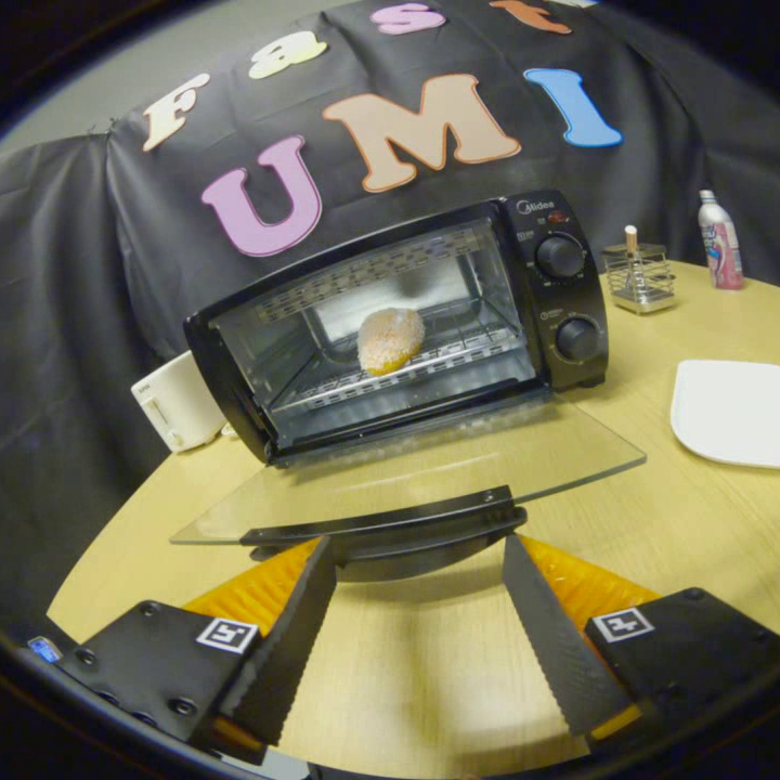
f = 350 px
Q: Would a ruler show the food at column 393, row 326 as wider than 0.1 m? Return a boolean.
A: false
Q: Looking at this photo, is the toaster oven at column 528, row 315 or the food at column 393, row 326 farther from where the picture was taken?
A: food
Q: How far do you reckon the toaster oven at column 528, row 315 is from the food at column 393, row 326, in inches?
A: 4.5
